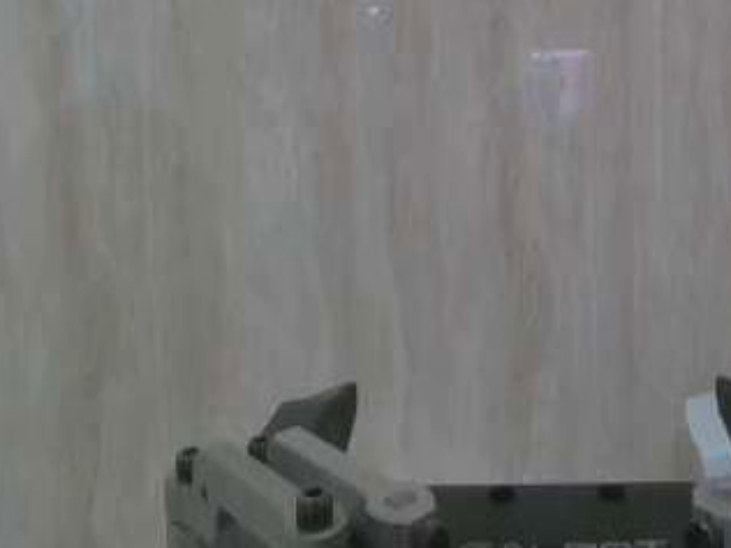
Query: Estimate the distance from the camera to the surface at column 727, row 21.
Result: I'd estimate 60.0 centimetres.
Query: Is the surface at column 350, row 15 more than 40 centimetres from where the picture was taken?
Result: Yep
Query: Which one is farther, camera-wise: the surface at column 84, row 391 or the surface at column 674, row 260?
Result: I'd go with the surface at column 84, row 391.
Query: Let me know the depth of the surface at column 119, row 33.
Result: I'd say 71.7 centimetres.
